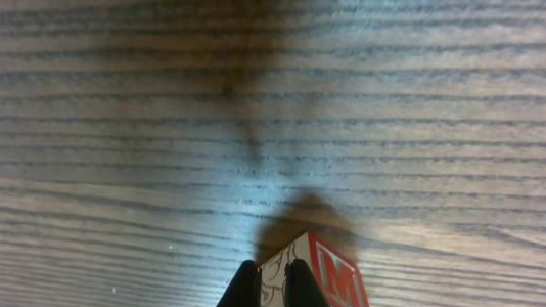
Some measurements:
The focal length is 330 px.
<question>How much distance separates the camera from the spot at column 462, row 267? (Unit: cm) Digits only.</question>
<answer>13.5</answer>
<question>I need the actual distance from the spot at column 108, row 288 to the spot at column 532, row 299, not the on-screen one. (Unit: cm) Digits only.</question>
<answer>18.4</answer>
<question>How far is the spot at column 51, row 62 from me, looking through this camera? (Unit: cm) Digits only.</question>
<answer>9.2</answer>
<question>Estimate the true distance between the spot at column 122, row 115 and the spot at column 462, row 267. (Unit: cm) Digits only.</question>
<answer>14.1</answer>
